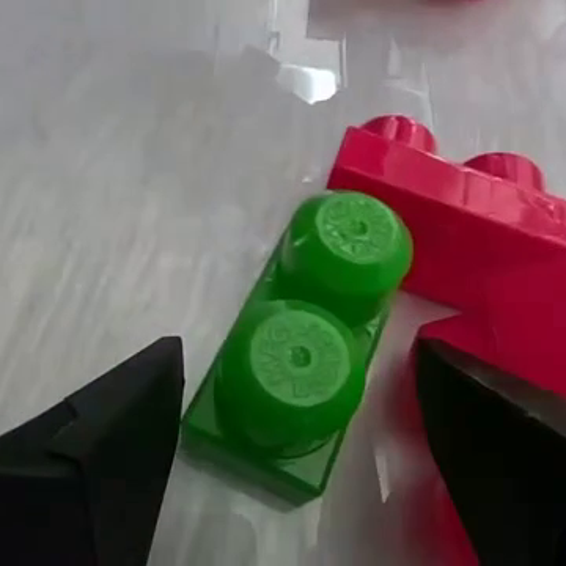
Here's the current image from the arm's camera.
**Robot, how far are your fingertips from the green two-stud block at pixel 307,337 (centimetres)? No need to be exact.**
1

